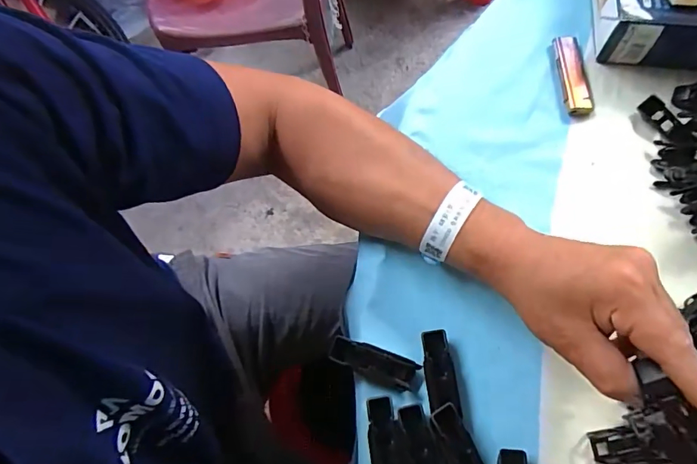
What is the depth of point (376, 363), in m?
0.330
